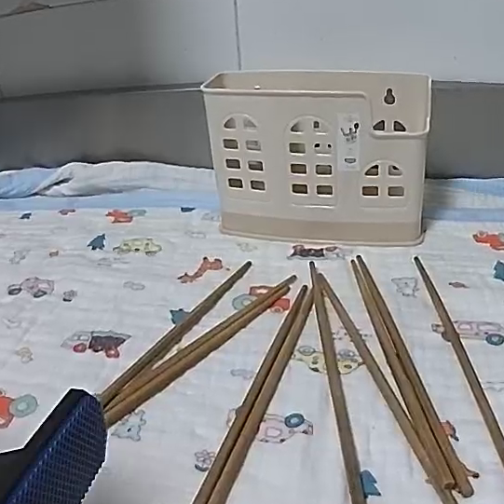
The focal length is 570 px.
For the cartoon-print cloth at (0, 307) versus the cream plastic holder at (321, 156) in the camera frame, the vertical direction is down.
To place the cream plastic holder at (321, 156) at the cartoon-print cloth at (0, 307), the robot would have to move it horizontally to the left in the image.
